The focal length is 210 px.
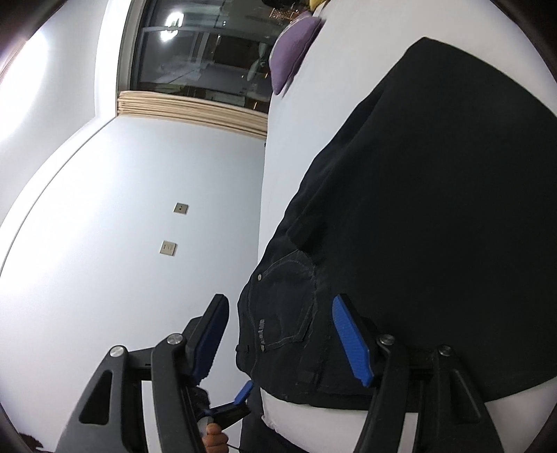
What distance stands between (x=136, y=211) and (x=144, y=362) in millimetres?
1521

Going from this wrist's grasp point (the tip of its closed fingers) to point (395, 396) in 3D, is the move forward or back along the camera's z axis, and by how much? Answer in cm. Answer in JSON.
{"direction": "back", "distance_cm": 8.4}

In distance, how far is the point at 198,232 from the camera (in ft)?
4.406

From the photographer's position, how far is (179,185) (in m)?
1.465

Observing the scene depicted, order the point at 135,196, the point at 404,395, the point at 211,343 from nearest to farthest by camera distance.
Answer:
the point at 404,395
the point at 211,343
the point at 135,196

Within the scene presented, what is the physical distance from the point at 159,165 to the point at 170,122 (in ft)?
2.366

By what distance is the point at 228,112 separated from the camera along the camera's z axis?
6.049 feet

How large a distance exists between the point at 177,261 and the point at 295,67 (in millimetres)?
1188

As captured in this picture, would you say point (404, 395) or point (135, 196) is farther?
point (135, 196)

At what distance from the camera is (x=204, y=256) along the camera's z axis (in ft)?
4.203

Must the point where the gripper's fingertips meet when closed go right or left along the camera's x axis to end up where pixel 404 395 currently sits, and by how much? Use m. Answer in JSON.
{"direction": "right", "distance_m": 0.036}

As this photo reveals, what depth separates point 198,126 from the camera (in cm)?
192.0

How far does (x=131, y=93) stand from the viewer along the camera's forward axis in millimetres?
1464

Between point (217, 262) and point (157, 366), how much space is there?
1292 millimetres

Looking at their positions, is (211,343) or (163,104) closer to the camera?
(211,343)

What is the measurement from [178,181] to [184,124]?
2.862 ft

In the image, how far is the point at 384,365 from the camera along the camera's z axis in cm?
6.2

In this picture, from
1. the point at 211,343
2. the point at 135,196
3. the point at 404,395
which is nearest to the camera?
the point at 404,395

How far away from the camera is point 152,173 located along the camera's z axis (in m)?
1.417

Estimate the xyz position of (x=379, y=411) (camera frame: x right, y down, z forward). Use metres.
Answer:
(0.027, 0.049, 0.042)

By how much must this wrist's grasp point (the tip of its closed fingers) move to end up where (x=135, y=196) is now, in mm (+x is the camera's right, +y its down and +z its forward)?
(-1062, -350, 1142)

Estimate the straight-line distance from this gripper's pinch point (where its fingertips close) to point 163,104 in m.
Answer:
2.414

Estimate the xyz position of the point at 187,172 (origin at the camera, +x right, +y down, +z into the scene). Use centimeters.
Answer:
(-76.9, -53.8, 155.9)

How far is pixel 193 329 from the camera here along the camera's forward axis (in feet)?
0.274

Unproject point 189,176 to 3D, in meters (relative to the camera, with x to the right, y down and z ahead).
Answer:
(-0.741, -0.502, 1.547)

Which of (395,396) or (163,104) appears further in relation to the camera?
(163,104)
